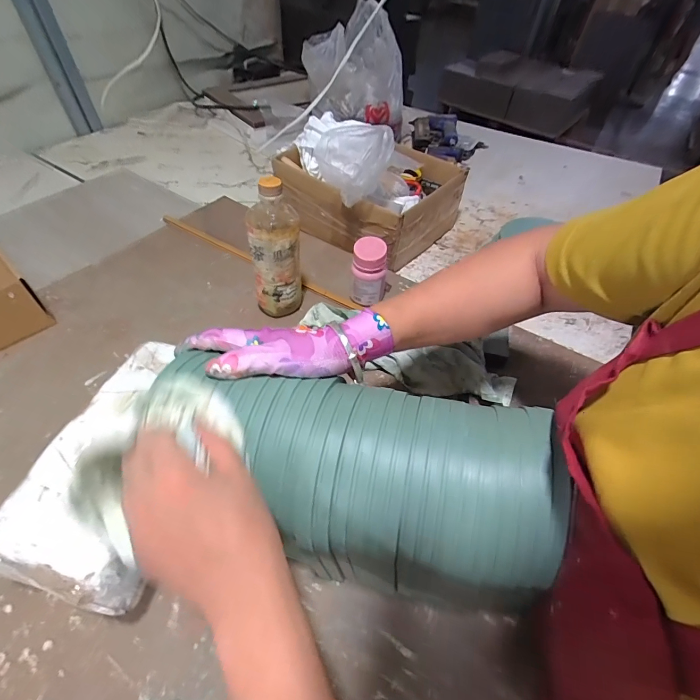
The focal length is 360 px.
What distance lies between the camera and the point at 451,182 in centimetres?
67.8

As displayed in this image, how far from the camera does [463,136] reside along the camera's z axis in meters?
1.117

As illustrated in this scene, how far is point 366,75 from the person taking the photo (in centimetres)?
93.6

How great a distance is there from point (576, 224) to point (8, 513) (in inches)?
19.78

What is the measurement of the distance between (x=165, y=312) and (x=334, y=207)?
0.349 m

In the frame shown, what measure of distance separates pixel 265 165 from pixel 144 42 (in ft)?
1.672

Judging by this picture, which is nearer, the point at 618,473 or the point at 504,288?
the point at 618,473

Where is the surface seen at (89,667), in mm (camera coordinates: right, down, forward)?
(-222, 270, 308)

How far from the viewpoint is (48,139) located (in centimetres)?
97.1

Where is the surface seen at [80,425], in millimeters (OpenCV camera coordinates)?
(-249, 70, 333)

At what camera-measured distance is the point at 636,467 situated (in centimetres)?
19.6

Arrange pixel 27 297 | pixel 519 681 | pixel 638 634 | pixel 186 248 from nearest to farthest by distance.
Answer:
1. pixel 638 634
2. pixel 519 681
3. pixel 27 297
4. pixel 186 248

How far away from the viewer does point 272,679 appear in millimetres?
179

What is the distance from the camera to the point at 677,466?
18.0 cm

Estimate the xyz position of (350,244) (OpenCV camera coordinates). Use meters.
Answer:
(0.002, -0.202, 0.695)

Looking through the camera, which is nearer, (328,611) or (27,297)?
(328,611)

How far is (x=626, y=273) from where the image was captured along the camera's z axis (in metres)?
0.249

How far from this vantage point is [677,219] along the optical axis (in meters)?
0.213

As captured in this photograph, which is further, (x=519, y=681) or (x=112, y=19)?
(x=112, y=19)

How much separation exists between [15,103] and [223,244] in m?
0.759

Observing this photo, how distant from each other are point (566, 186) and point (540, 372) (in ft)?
2.225

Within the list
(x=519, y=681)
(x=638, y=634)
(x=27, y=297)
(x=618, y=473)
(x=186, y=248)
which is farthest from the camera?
(x=186, y=248)

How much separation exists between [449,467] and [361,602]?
0.570 ft
